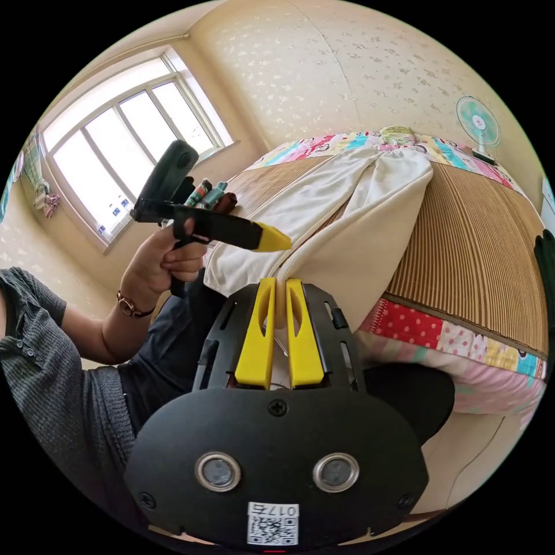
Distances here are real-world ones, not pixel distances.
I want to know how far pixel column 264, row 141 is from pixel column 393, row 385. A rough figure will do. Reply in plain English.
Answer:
Roughly 226 cm.
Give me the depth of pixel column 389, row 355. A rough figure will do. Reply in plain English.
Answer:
The camera is 21 cm from pixel column 389, row 355.
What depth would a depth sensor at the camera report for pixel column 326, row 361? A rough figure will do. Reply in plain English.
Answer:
I'd estimate 6 cm.
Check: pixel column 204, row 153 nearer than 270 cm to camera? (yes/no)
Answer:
Yes.
